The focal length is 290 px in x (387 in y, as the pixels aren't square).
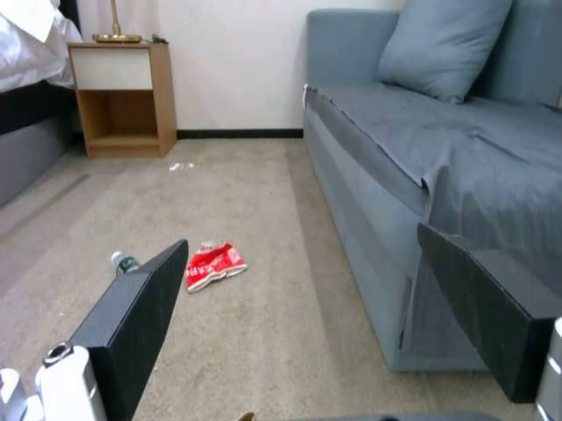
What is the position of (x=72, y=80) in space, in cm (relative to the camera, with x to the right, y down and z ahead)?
(-103.2, -46.9, 141.4)

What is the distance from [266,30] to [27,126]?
1.226 m

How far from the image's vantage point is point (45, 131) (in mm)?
1365

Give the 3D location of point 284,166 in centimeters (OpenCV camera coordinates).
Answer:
(1.4, -15.8, 148.2)

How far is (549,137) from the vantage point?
2.063ft

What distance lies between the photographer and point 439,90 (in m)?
1.077

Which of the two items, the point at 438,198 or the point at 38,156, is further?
the point at 38,156

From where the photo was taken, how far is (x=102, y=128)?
1.632 m

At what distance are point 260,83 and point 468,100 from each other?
1.140 m

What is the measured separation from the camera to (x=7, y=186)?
1108 mm

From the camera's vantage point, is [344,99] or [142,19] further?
[142,19]

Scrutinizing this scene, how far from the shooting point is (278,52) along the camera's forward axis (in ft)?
5.733

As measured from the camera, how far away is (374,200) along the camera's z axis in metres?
0.568

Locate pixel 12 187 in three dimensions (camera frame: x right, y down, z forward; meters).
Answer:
(-1.060, -0.058, 1.128)

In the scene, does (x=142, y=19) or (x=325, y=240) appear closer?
(x=325, y=240)

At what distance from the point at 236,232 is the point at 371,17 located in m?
1.205

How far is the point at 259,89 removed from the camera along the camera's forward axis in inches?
71.00

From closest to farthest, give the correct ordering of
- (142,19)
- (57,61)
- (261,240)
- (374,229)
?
1. (374,229)
2. (261,240)
3. (57,61)
4. (142,19)

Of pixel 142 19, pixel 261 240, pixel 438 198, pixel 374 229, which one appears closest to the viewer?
pixel 438 198

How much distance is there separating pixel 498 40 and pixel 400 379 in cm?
103.2

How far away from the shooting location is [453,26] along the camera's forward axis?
1.070 meters

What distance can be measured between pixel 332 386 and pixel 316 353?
68 mm

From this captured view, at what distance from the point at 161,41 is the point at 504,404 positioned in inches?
70.73
